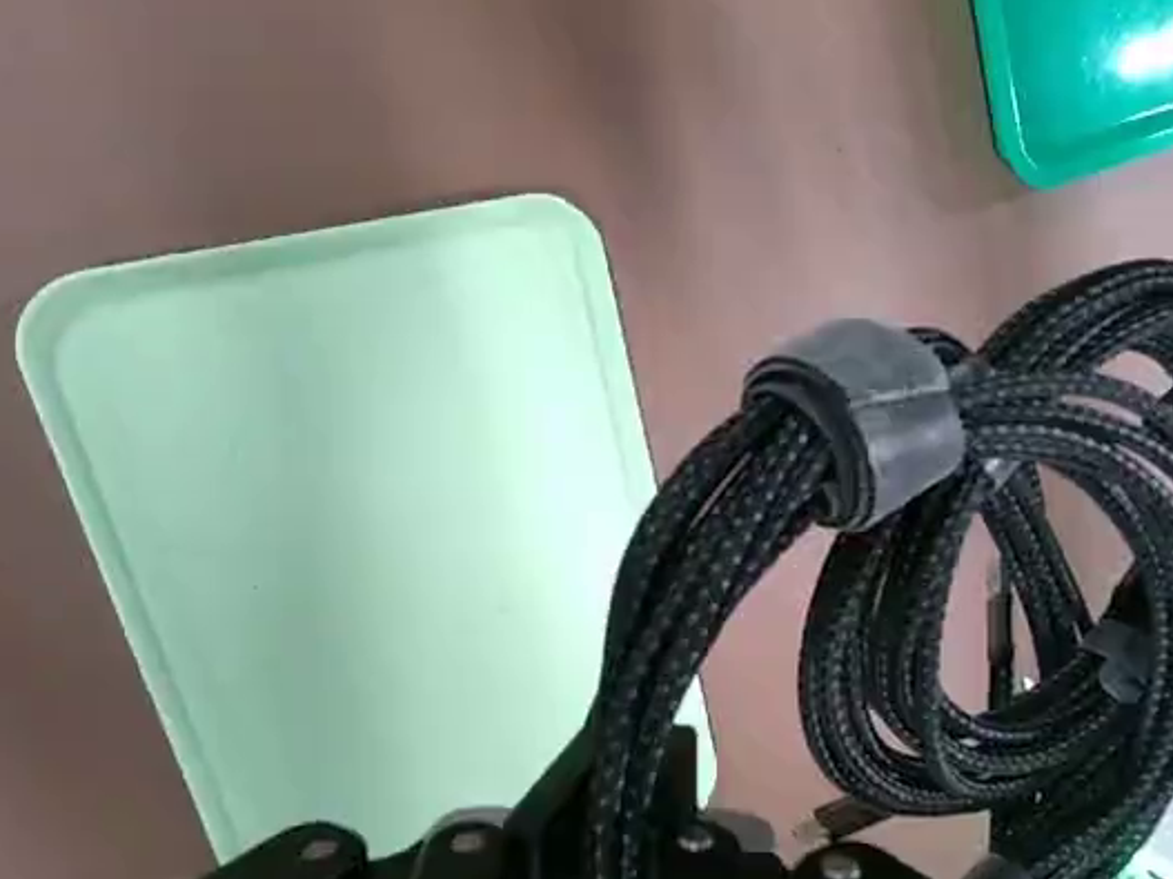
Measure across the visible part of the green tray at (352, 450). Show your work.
Real size ≈ 26.9 cm
Edges: (109, 590), (650, 471)
Size in the image = sqrt((650 - 109)^2 + (590 - 471)^2) = 554 px
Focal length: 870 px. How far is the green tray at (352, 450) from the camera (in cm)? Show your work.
Depth = focal length * real size / size in the image = 870 * 26.9 / 554 = 42.2 cm
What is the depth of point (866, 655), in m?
0.15
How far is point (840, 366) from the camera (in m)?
0.12
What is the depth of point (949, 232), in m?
0.57
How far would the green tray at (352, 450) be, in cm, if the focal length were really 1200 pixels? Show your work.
Depth = focal length * real size / size in the image = 1200 * 26.9 / 554 = 58.3 cm
